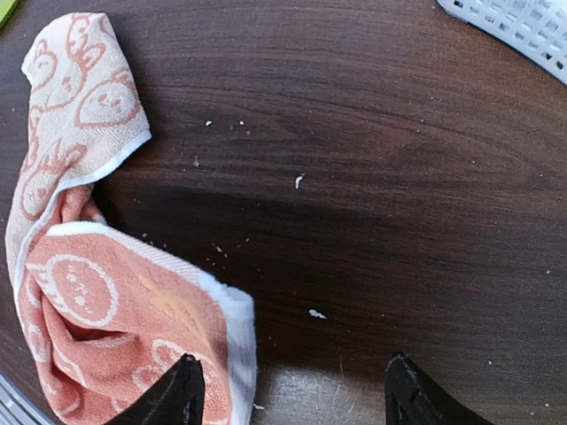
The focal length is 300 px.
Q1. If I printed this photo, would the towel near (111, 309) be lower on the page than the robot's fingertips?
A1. No

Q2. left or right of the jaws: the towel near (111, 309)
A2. Left

